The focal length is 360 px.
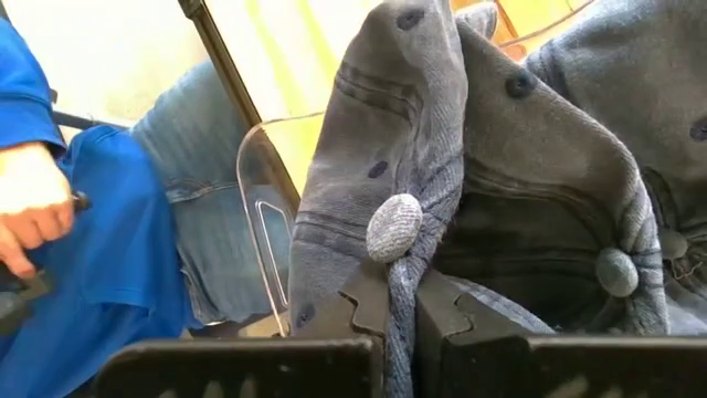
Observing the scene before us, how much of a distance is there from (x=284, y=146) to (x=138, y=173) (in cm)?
35.5

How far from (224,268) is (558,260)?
566mm

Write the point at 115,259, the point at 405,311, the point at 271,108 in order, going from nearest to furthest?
the point at 405,311 → the point at 271,108 → the point at 115,259

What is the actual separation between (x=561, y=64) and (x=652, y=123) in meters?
0.044

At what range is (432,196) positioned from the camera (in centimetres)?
9.8

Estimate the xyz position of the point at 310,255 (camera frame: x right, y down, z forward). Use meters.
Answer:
(-0.018, 0.020, 0.130)

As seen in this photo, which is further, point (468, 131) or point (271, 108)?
point (271, 108)

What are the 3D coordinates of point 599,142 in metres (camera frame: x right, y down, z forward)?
(0.082, -0.020, 0.121)

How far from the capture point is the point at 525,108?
12.5 cm

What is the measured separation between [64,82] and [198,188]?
168.9 cm

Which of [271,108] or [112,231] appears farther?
[112,231]

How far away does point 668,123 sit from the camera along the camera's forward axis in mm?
144

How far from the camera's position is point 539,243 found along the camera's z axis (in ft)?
0.466

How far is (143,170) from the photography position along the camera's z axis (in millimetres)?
569

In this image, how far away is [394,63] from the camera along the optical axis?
0.122 m

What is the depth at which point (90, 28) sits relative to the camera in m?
1.606

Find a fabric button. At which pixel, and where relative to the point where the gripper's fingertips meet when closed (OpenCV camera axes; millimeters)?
(393,226), offset (-2, -12, -19)

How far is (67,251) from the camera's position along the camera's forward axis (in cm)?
50.8
